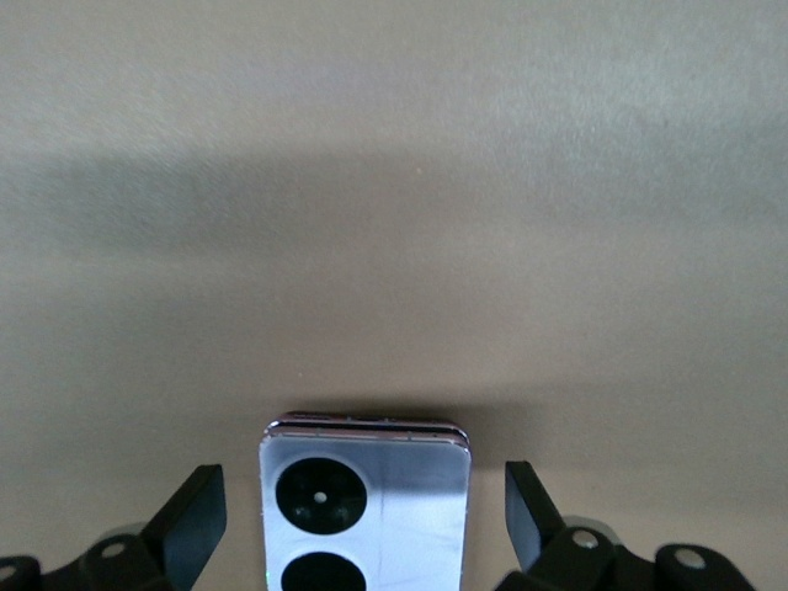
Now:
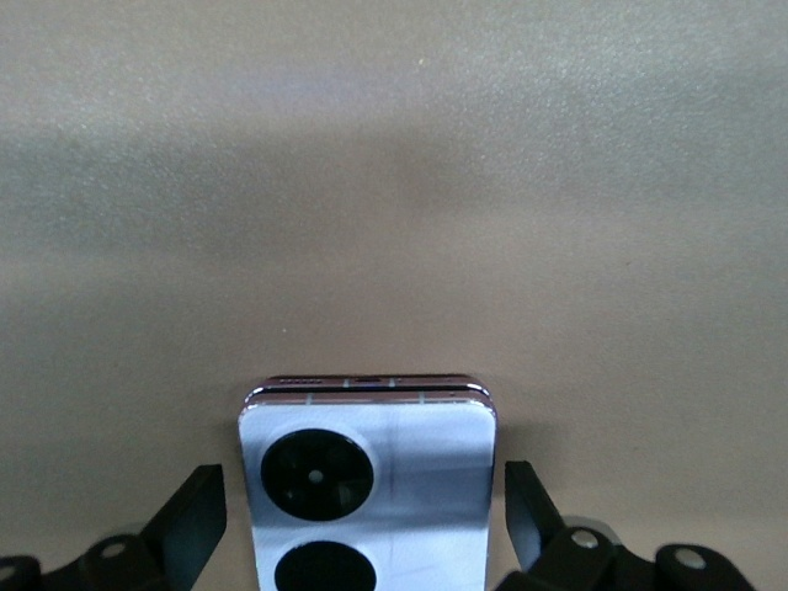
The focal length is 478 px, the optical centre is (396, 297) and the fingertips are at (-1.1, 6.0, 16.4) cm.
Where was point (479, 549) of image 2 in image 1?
[454, 567]
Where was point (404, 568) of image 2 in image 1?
[390, 579]
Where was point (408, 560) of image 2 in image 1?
[393, 573]
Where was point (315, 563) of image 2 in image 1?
[316, 571]
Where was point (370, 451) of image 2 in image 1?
[365, 478]
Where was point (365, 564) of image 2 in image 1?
[357, 574]
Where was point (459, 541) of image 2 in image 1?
[438, 558]
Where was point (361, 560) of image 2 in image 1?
[354, 571]
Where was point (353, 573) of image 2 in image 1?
[347, 581]
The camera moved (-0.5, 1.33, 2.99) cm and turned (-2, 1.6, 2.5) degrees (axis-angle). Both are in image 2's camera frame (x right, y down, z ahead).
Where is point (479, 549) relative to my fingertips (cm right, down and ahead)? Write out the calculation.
Same point in image 1: (454, 567)
Lens distortion: small
With the camera's turn undone = (454, 567) rotated by (2, -1.6, -2.5) degrees = (451, 542)
Disparity in x = 451 - 479 = -28 px
Pixels from centre = 451 - 396 = 55 px
Depth = (focal length * move right - pixels from centre * move ahead) / disparity = (478 * (-0.5) - 55 * 2.99) / (-28) = (-239 - 164.45) / (-28) = -403.45 / (-28) = 14.4 cm
Right of the camera = (x - centre x) * depth / focal length = (479 - 396) * 14.4 / 478 = 2.5 cm
Down from the camera = (y - centre y) * depth / focal length = (549 - 297) * 14.4 / 478 = 7.6 cm
From the fingertips = (right, down, depth) - fingertips = (2.5, 7.6, 14.4) - (-1.1, 6.0, 16.4) = (3.6, 1.6, -2.0) cm
Would closing now pinch that exact spot? maybe
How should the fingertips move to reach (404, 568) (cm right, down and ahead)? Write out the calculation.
Same point in image 1: (390, 579)
Lens distortion: small
With the camera's turn undone = (390, 579) rotated by (2, -1.6, -2.5) degrees = (389, 557)
Disparity in x = 389 - 404 = -15 px
Pixels from centre = 389 - 396 = -7 px
Depth = (focal length * move right - pixels from centre * move ahead) / disparity = (478 * (-0.5) - (-7) * 2.99) / (-15) = (-239 - (-20.93)) / (-15) = -218.07 / (-15) = 14.5 cm
Right of the camera = (x - centre x) * depth / focal length = (404 - 396) * 14.5 / 478 = 0.2 cm
Down from the camera = (y - centre y) * depth / focal length = (568 - 297) * 14.5 / 478 = 8.2 cm
From the fingertips = (right, down, depth) - fingertips = (0.2, 8.2, 14.5) - (-1.1, 6.0, 16.4) = (1.3, 2.2, -1.9) cm
Would closing now pinch that exact spot? no
